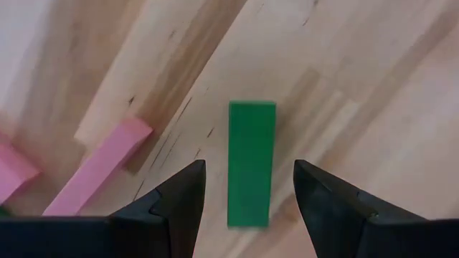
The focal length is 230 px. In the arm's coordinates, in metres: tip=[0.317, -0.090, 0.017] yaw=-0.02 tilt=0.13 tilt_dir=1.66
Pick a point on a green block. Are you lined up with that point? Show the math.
Green block: at (251, 164)
Spot straight below the gripper: (249, 156)
Offset right in the picture ≈ 0.001 m
Offset up in the picture ≈ -0.005 m
Picture right, in the arm's axes = (cos(yaw), sin(yaw)) = (cos(-0.02), sin(-0.02)) = (1.000, -0.020)
Picture up, in the arm's axes = (-sin(yaw), cos(yaw)) = (0.020, 1.000)
Move = offset right · picture right + offset up · picture up = 0.001 · (1.000, -0.020) + (-0.005) · (0.020, 1.000) = (0.001, -0.005) m
Goal = tip + move = (0.317, -0.090) + (0.001, -0.005) = (0.318, -0.095) m
Length of the move = √(0.001² + (-0.005)²) = 0.005 m
Lined up (within 0.02 m)? 0.005 < 0.02, so yes
